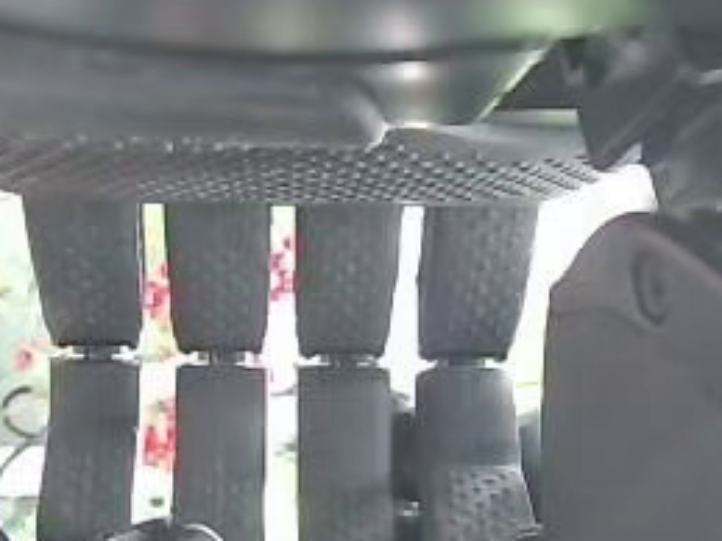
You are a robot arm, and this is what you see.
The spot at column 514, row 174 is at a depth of 9.1 cm.
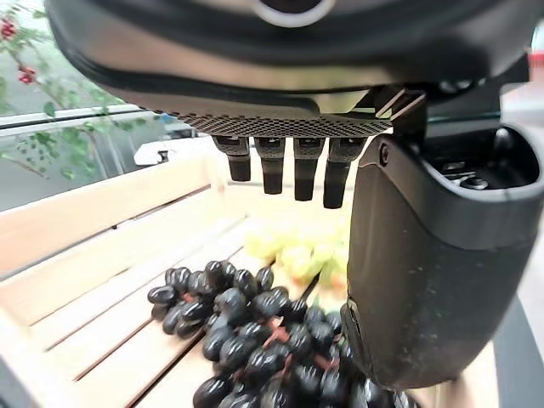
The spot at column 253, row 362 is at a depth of 17.4 cm.
